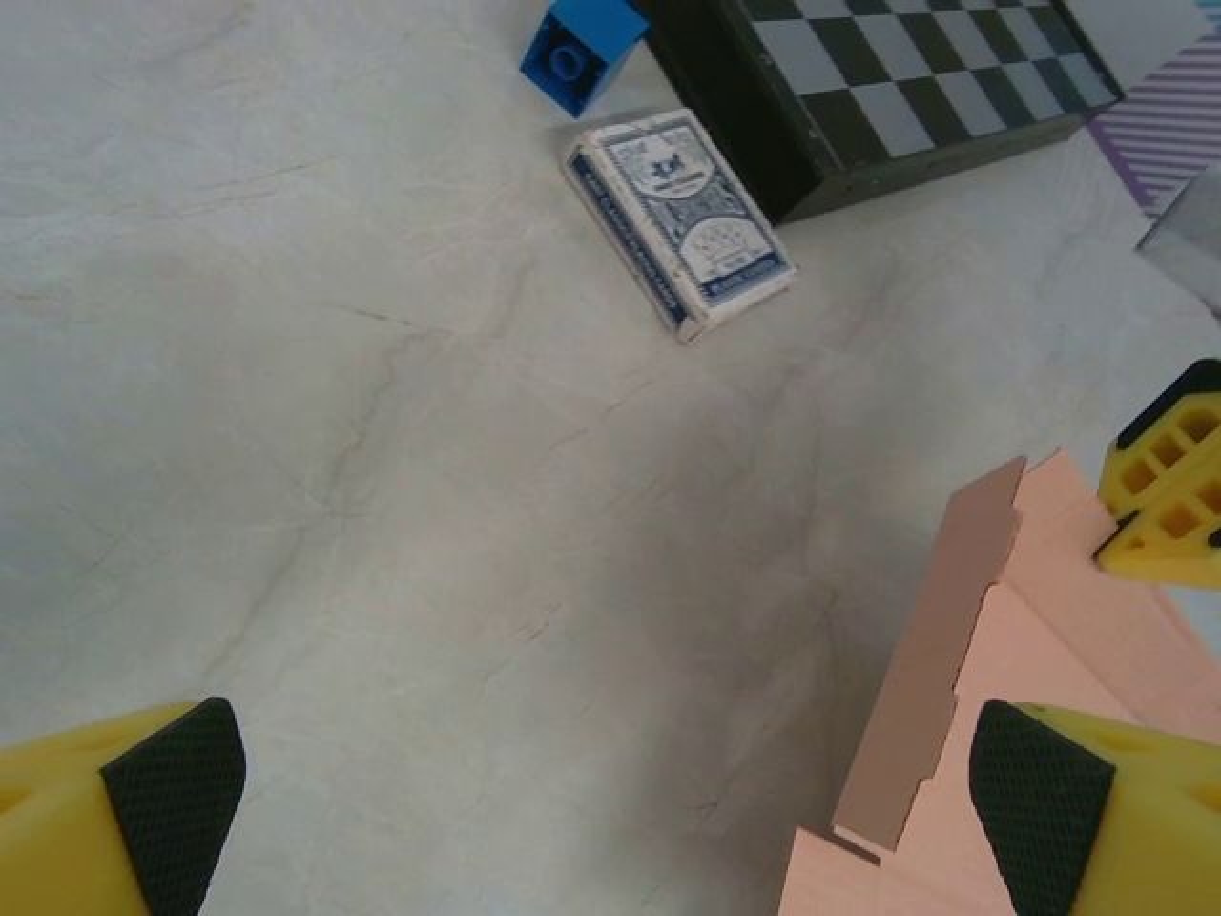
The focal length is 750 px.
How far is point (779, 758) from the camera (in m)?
0.257
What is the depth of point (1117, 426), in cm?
43.8
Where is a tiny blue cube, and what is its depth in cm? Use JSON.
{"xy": [582, 42], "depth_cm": 29.7}
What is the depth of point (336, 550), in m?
0.214
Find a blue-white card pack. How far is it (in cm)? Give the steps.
Pixel: (672, 205)
Opposite edges: (618, 126), (742, 309)
Span in the image = √((742 - 618)² + (309 - 126)²) = 221 px
Real span ≈ 8.9 cm
Distance = focal length × real span / span in the image = 750 × 8.9 / 221 = 30.2 cm
